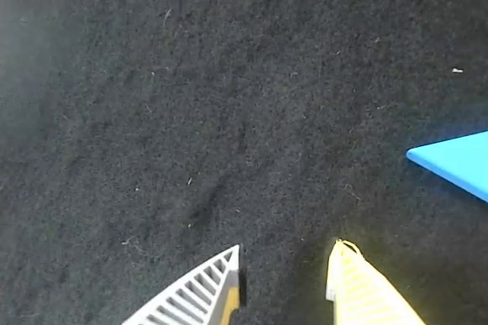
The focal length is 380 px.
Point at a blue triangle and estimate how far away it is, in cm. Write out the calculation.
Location: (484, 160)
Edges: (470, 134), (486, 202)
Apparent size = sqrt((486 - 470)^2 + (202 - 134)^2) = 70 px
True size: about 2.3 cm
Depth = focal length * true size / apparent size = 380 * 2.3 / 70 = 12.5 cm
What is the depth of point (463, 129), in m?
0.139
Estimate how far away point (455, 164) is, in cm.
12.9
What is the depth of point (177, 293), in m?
0.104
